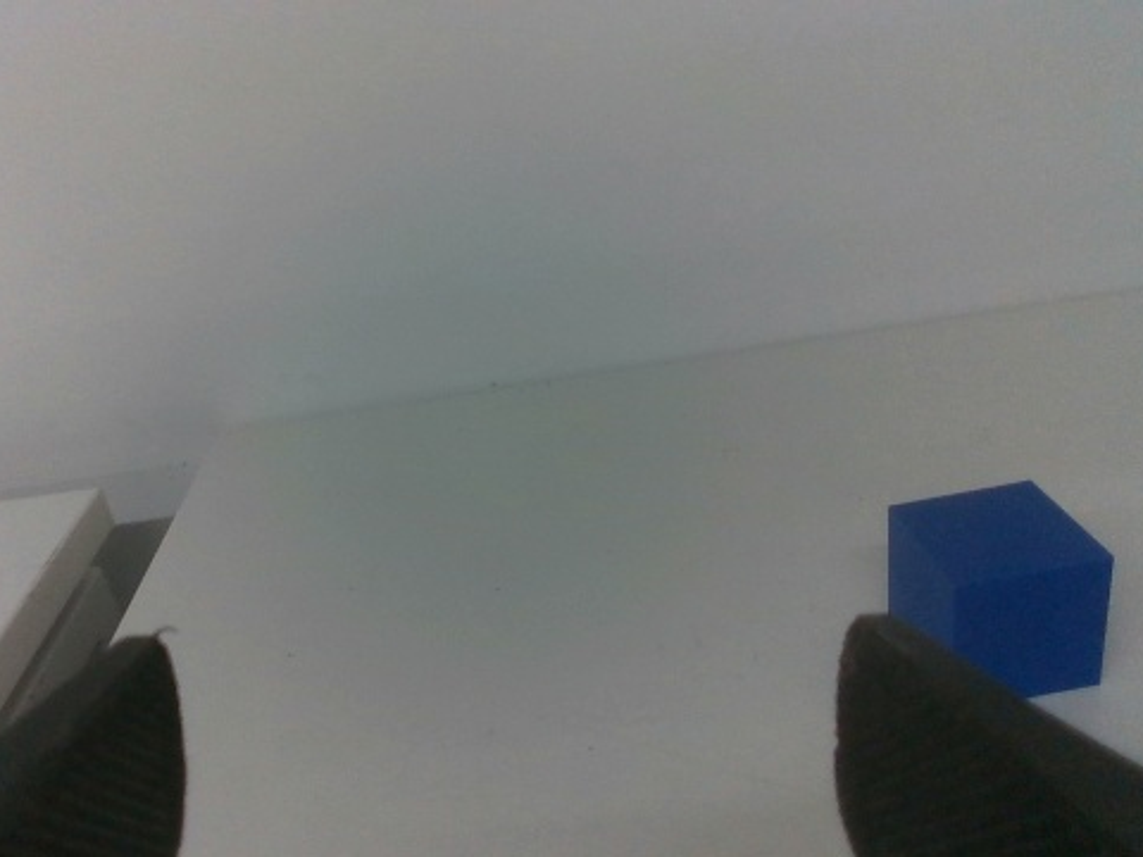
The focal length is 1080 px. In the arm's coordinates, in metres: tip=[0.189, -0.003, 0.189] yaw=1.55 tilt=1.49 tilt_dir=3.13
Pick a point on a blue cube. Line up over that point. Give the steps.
Blue cube: at (1001, 584)
Where the gripper would land: below the image
Error right in the image ≈ 0.139 m
Error up in the image ≈ 0.182 m
Image right, in the arm's axes = (cos(yaw), sin(yaw)) = (cos(1.55), sin(1.55)) = (0.021, 1.000)
Image up, in the arm's axes = (-sin(yaw), cos(yaw)) = (-1.000, 0.021)
Move = error right · image right + error up · image up = 0.139 · (0.021, 1.000) + 0.182 · (-1.000, 0.021) = (-0.179, 0.143) m
New position = tip + move = (0.189, -0.003) + (-0.179, 0.143) = (0.010, 0.140) m
Distance to move = √((-0.179)² + 0.143²) = 0.229 m
Already lined up (within 0.02 m)? 0.229 ≥ 0.02, so no
